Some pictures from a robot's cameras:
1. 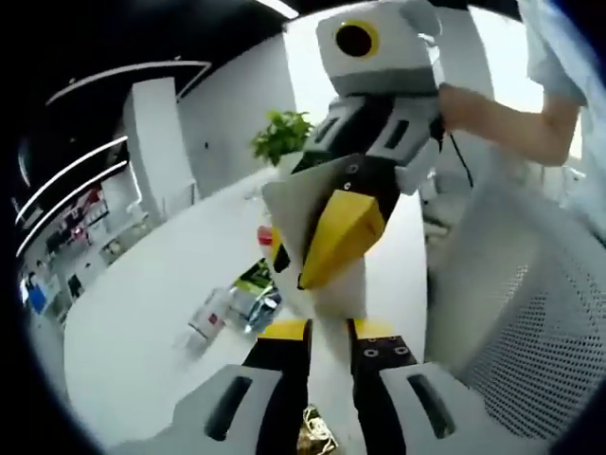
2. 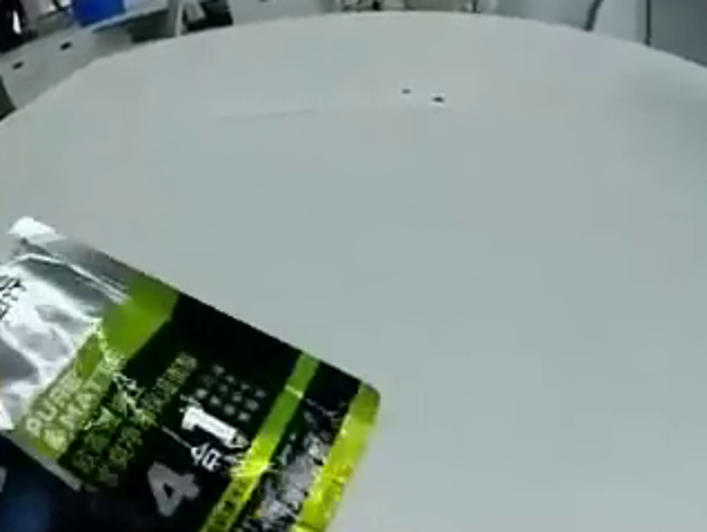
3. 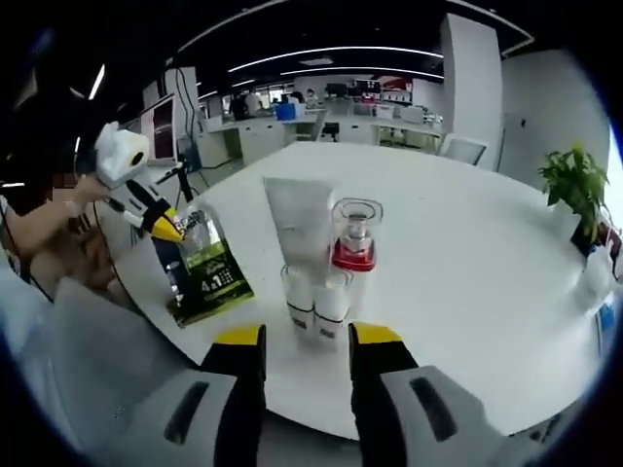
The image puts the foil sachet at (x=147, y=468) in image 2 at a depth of 4.6 in.
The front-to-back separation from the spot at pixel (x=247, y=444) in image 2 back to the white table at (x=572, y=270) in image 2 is 3.1 in.
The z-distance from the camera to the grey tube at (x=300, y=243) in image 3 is 7.0 in.
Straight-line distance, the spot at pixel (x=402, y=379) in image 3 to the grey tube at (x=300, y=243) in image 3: 5.5 in.
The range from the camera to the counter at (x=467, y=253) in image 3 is 12.5 in.
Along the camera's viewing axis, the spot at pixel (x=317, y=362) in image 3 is 8.0 in out.
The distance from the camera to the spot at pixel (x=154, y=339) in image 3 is 8.6 in.
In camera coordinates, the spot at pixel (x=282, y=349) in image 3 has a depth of 8.6 in.
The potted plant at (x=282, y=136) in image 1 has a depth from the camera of 34.2 in.
